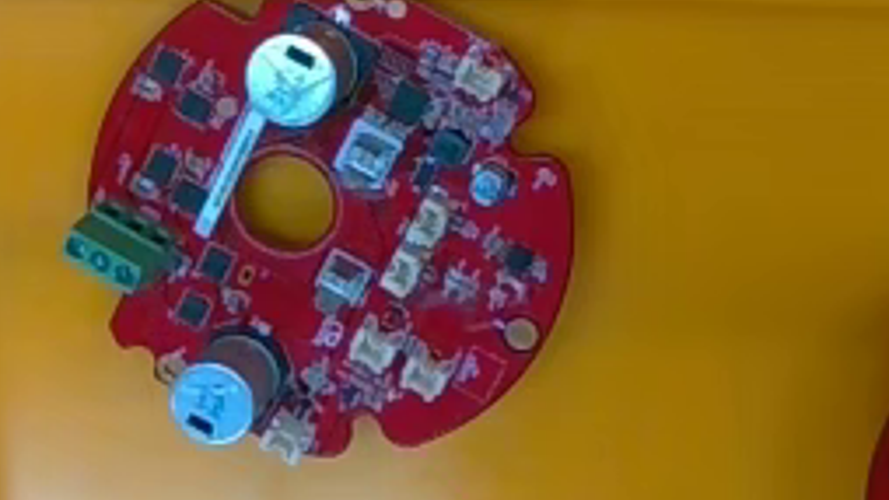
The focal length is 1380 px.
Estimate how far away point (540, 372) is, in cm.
27.7
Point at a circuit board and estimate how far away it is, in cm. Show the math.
Position in the image: (435, 267)
Endpoints: (122, 81), (541, 348)
Size in the image = √((541 − 122)² + (348 − 81)²) = 497 px
Physical size ≈ 9.2 cm
Distance from the camera = focal length × physical size ÷ size in the image = 1380 × 9.2 ÷ 497 = 25.5 cm
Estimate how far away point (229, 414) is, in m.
0.25
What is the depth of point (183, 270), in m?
0.26
